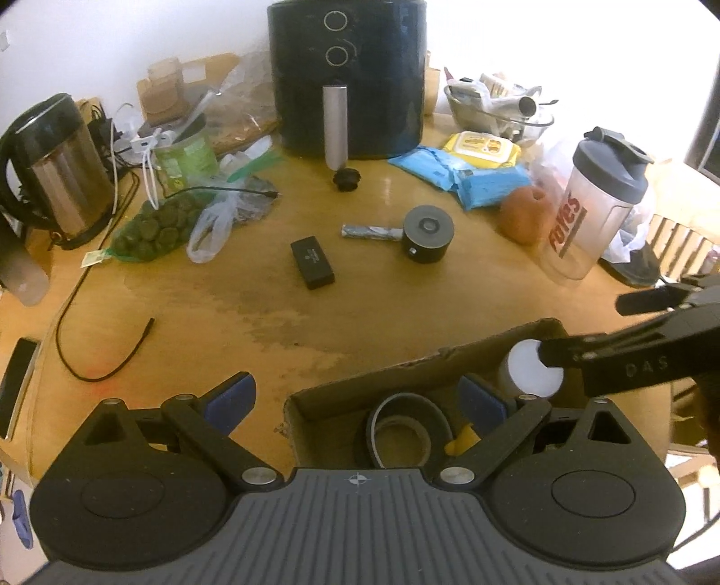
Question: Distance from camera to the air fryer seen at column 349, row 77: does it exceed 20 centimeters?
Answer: Yes

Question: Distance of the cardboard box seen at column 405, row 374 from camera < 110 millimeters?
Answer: No

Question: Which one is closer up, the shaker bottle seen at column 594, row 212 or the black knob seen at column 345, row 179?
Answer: shaker bottle

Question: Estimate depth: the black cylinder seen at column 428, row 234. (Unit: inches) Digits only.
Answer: 14.1

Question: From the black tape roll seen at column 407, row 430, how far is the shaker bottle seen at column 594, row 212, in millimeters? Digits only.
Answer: 285

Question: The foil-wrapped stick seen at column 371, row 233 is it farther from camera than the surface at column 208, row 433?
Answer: Yes

